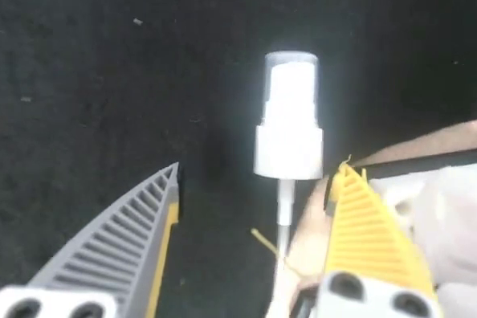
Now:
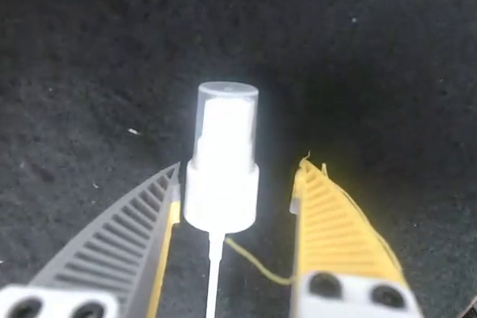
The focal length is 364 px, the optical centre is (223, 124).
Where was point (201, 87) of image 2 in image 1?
moved
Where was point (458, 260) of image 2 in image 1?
out of view
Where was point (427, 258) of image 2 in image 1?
out of view
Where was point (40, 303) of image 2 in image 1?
on the gripper
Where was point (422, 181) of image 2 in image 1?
out of view
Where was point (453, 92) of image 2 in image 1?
out of view
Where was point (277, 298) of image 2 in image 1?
out of view
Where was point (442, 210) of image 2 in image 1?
out of view
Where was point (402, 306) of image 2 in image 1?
on the gripper
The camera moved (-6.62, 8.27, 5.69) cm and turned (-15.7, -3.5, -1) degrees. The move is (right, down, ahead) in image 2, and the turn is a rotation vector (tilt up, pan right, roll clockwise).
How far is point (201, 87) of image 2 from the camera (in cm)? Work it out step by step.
Match in image 1: it moved, so can't triangulate
Depth ≈ 11.0 cm
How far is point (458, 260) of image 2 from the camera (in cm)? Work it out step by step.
Match in image 1: out of view, so can't triangulate
Depth ≈ 13.7 cm
